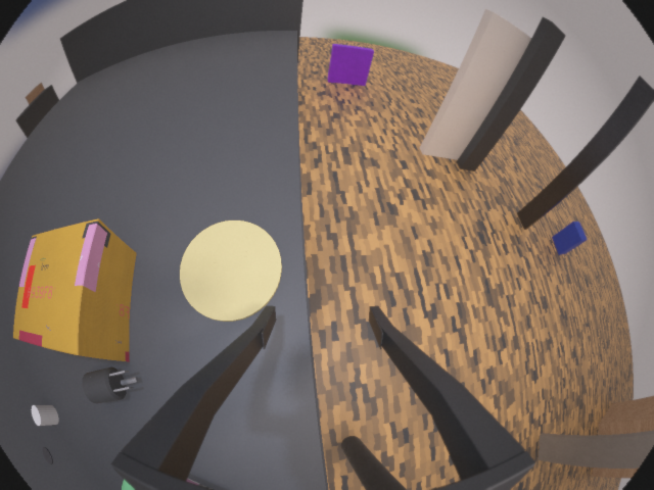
**Question:** Which is the far one, point (384, 437) or the coaster at (230, 271)?
**Answer:** point (384, 437)

**Question:** Tell me the distance from the viewpoint to the plug at (106, 385). [meters]
**Answer:** 0.100 m

**Question:** Depth-wise, which is further back, the box at (83, 292) or point (294, 141)?
**Answer:** point (294, 141)

**Question:** In this picture, how far from the camera is point (188, 274), in meters?
**Answer:** 0.173 m

**Question:** Tell me the distance from the camera to point (267, 95). [meters]
**Answer:** 0.309 m

